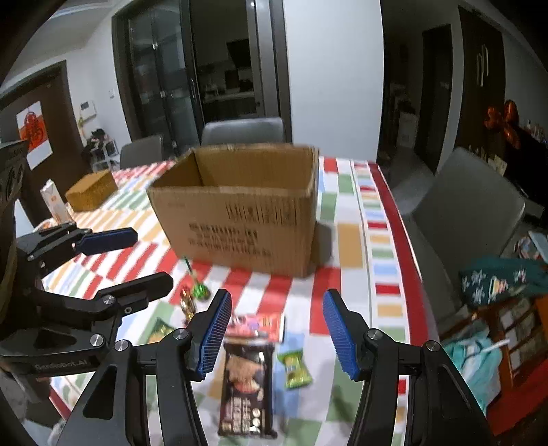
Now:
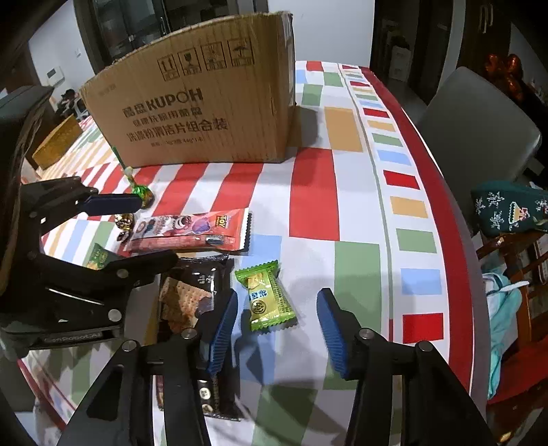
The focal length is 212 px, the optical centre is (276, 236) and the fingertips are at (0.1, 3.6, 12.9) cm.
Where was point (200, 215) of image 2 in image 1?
[251, 317]
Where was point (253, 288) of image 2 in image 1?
[288, 364]
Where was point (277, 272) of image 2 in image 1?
[301, 356]
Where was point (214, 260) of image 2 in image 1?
[264, 347]
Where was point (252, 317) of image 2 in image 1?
[287, 381]
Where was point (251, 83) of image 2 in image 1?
[292, 236]
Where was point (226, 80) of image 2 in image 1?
[276, 231]
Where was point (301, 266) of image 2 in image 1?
[317, 352]
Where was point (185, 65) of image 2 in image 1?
[248, 215]
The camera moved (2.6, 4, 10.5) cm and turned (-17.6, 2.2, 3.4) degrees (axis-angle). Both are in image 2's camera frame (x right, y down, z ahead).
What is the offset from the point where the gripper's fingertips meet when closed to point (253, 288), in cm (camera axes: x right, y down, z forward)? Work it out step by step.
Same point in image 1: (288, 364)
Lens distortion: too large to triangulate
Depth by eye ≈ 13.4 cm
Right of the camera = (x − centre x) × depth ÷ focal length = (253 − 276) × 13.4 ÷ 212 = -1.5 cm
Down from the camera = (y − centre y) × depth ÷ focal length = (288 − 236) × 13.4 ÷ 212 = 3.3 cm
From the fingertips = (right, down, depth) − fingertips = (-1.5, 3.3, 13.4) − (0.1, 3.6, 12.9) = (-1.6, -0.3, 0.5) cm
If I closed now, would that point be between the fingertips? maybe
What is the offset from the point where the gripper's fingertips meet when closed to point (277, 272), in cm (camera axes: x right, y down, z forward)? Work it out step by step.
Same point in image 1: (301, 356)
Lens distortion: too large to triangulate
Depth by eye ≈ 15.2 cm
Right of the camera = (x − centre x) × depth ÷ focal length = (277 − 276) × 15.2 ÷ 212 = 0.1 cm
Down from the camera = (y − centre y) × depth ÷ focal length = (272 − 236) × 15.2 ÷ 212 = 2.6 cm
From the fingertips = (right, down, depth) − fingertips = (0.1, 2.6, 15.2) − (0.1, 3.6, 12.9) = (0.0, -1.0, 2.3) cm
If I closed now, would that point be between the fingertips? no
